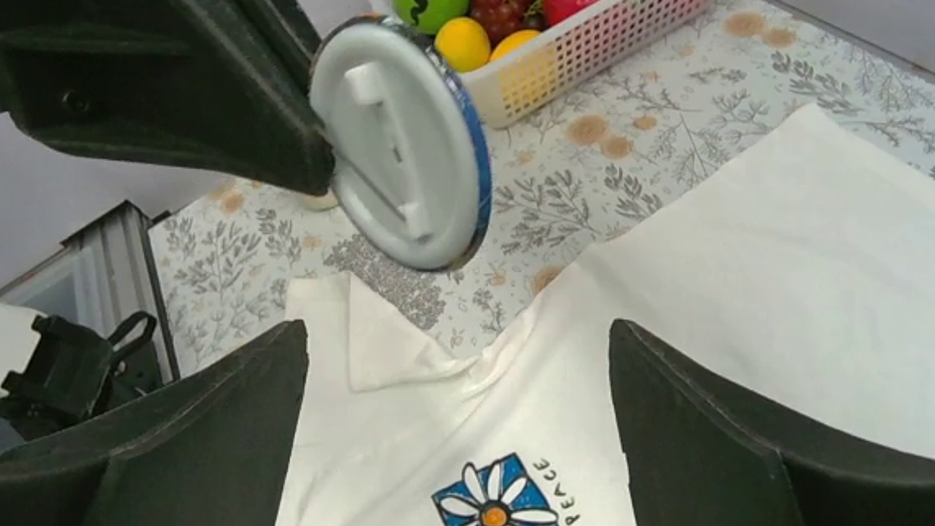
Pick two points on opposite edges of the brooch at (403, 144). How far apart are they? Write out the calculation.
True size ≈ 4.0 cm
Edges: (372, 21), (436, 269)
Apparent size = sqrt((436 - 372)^2 + (269 - 21)^2) = 256 px
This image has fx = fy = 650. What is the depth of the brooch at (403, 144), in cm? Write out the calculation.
Depth = focal length * true size / apparent size = 650 * 4.0 / 256 = 10.2 cm
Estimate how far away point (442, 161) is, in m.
0.096
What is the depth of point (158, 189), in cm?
80.7
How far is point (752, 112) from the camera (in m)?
0.587
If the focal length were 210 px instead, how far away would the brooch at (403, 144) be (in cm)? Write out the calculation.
Depth = focal length * true size / apparent size = 210 * 4.0 / 256 = 3.3 cm
